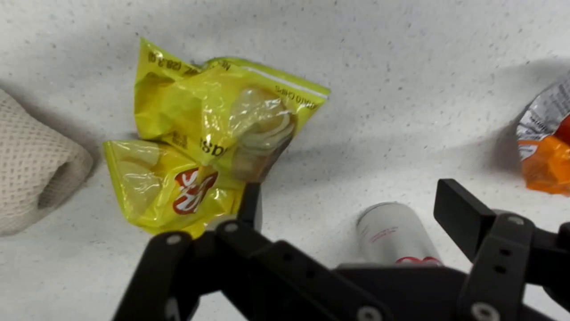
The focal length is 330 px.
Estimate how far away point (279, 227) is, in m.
0.298
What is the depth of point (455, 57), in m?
0.217
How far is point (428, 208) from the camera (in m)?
0.288
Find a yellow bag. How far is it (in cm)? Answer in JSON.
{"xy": [226, 108], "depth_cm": 19.7}
